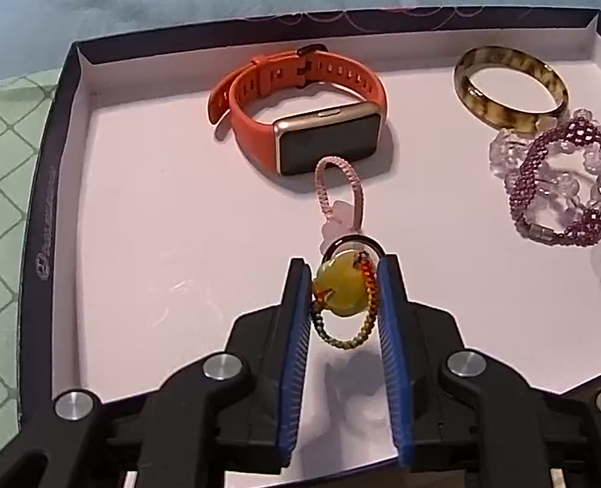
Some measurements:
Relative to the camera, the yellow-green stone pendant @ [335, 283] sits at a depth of 123 mm.
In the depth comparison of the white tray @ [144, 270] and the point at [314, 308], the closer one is the point at [314, 308].
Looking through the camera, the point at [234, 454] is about 75 mm away.
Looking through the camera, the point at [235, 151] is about 195 mm away.
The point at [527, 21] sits 230 mm from the camera.
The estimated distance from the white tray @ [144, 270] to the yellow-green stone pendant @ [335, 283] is 74 mm.
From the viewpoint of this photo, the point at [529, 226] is 173 mm away.
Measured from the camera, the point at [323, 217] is 178 mm away.
